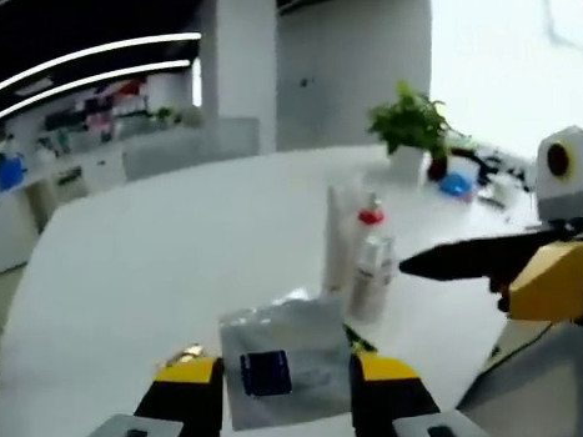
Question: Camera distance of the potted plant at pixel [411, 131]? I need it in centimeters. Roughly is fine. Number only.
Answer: 87

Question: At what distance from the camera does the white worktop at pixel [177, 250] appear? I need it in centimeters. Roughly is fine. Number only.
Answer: 50

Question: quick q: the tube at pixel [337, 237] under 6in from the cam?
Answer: No

